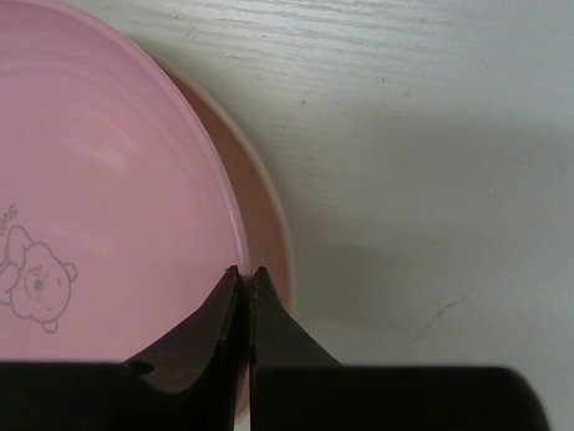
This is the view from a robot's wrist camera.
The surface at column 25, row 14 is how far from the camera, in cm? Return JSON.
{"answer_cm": 15.8}

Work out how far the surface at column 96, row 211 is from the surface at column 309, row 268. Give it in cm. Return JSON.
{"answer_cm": 9.2}

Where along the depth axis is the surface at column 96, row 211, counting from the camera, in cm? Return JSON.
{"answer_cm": 17.3}

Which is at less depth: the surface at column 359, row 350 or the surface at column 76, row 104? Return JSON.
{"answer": "surface at column 76, row 104"}

